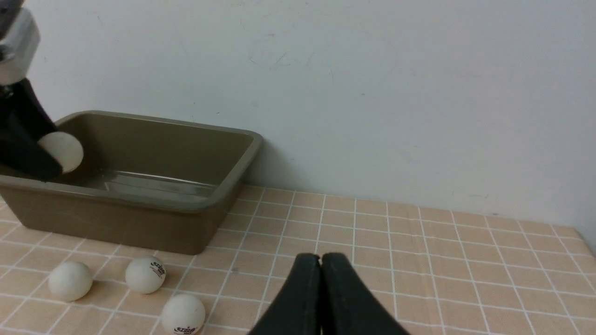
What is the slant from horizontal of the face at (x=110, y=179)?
2 degrees.
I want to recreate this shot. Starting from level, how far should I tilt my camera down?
27 degrees.
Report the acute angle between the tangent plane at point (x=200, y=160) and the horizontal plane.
87 degrees.
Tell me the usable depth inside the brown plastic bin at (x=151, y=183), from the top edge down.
0.09 metres.
